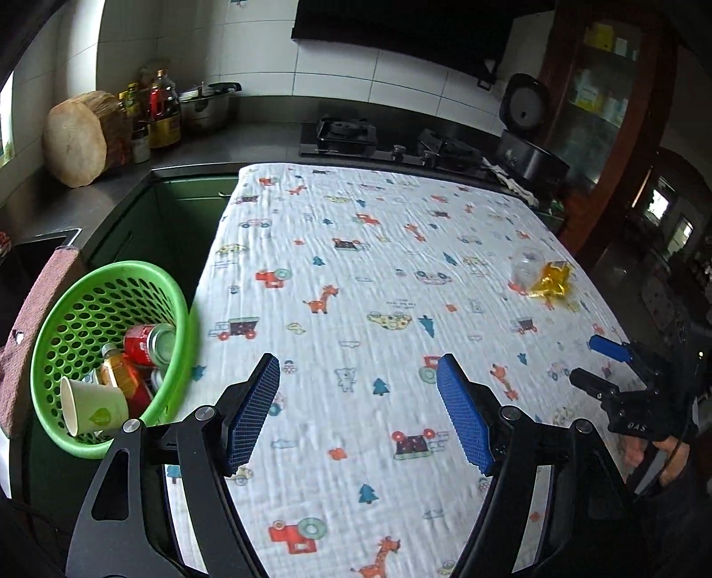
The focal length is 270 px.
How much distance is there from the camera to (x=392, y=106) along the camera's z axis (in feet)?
3.343

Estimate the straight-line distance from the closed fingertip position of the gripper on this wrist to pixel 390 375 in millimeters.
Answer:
151

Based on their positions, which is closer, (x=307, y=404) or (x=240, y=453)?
(x=240, y=453)

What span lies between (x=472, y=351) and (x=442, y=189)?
0.468 meters

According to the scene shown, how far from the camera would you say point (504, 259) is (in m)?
0.459

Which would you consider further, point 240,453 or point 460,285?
point 460,285

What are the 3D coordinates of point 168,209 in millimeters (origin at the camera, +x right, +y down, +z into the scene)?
(-574, -234, 658)

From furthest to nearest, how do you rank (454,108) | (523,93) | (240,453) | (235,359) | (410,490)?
(454,108) → (523,93) → (235,359) → (410,490) → (240,453)

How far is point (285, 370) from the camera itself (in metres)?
0.252

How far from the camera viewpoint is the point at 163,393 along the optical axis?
189 mm

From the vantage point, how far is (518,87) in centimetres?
79.5

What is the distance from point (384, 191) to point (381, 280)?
279mm

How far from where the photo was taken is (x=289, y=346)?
10.70 inches

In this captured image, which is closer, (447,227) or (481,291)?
(481,291)

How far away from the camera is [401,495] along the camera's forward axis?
18.3 centimetres

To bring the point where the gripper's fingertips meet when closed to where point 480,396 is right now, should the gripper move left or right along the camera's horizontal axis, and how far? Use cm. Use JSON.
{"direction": "right", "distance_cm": 4.0}

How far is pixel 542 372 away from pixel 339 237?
356mm

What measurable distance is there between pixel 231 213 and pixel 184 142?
61.5 cm

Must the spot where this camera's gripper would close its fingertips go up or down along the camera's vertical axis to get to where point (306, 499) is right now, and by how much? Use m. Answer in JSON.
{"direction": "down", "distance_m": 0.137}

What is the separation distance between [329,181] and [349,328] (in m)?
0.378

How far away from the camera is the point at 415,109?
103.7 cm

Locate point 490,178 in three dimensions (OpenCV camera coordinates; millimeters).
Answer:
(489, -404, 885)

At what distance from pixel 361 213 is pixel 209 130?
0.787m

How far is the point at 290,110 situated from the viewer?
3.138 ft

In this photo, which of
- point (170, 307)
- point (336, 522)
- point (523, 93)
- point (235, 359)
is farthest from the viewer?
point (523, 93)

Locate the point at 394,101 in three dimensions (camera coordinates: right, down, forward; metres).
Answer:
(0.158, -0.819, 1.001)

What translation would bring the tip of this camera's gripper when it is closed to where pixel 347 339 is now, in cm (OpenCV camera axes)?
(-1.2, 2.1, 15.9)
